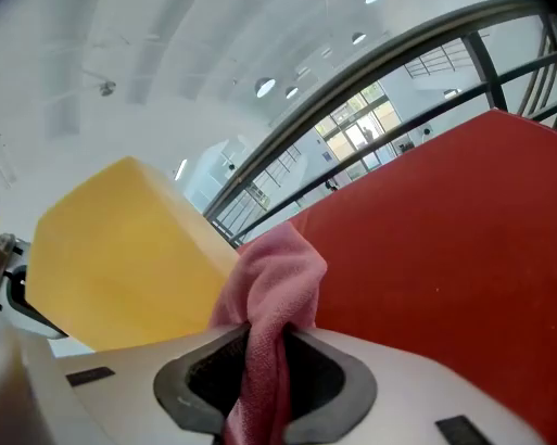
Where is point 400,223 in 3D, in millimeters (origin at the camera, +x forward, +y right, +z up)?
(240, 201, 3)

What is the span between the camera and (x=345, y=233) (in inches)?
12.71

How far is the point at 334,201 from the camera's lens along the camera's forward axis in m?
0.448

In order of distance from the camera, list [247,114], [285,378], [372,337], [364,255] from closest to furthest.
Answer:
[285,378]
[372,337]
[364,255]
[247,114]

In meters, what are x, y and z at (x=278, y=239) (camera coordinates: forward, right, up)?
(0.115, 0.000, -0.012)

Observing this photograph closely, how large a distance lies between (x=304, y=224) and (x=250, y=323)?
15.84 inches

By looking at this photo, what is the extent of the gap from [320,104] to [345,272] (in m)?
0.471

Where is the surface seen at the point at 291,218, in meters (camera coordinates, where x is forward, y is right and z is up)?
(0.574, 0.046, 0.014)

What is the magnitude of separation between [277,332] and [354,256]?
0.225 meters

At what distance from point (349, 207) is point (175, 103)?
4.181 meters

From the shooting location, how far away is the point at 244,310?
3.92 inches

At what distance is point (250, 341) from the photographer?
8.2 cm

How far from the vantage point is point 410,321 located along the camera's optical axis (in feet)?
0.439

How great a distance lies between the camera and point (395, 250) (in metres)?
0.214

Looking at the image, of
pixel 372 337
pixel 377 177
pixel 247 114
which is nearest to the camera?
pixel 372 337

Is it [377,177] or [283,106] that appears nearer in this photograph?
[377,177]

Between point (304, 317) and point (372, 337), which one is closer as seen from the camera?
point (304, 317)

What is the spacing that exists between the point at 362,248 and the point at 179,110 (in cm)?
419.5

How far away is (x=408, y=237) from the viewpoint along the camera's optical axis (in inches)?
8.29

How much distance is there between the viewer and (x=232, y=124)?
414.1cm

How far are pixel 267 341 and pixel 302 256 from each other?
58mm

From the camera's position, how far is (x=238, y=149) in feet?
15.524

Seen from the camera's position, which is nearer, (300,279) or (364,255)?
(300,279)
